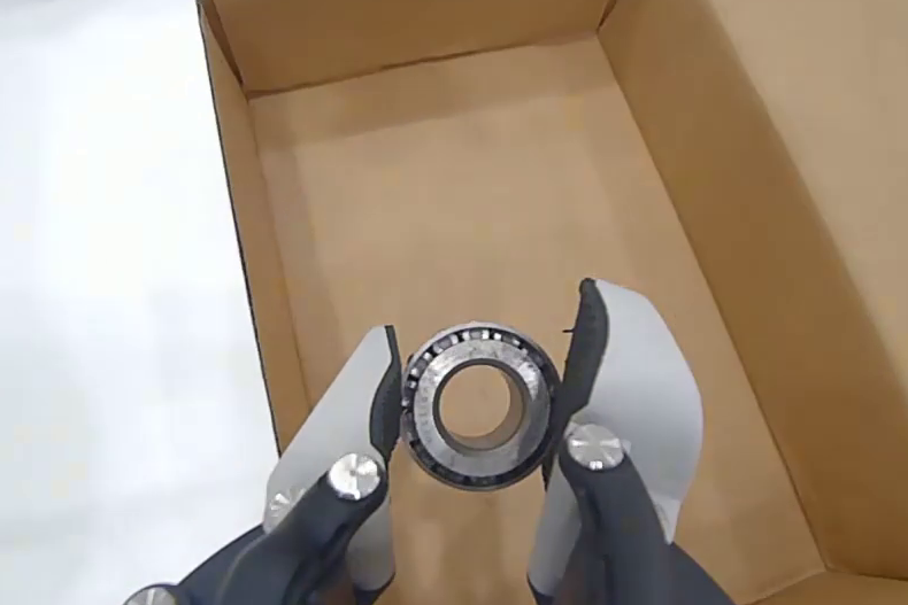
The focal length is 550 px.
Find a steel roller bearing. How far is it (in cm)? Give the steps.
Position in the image: (506, 454)
Edges: (480, 323), (480, 489)
Apparent size = 489 - 323 = 166 px
True size ≈ 3.6 cm
Depth = focal length · true size / apparent size = 550 · 3.6 / 166 = 11.9 cm
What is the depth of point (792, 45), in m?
0.224
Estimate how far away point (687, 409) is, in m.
0.091
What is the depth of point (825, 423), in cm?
21.7
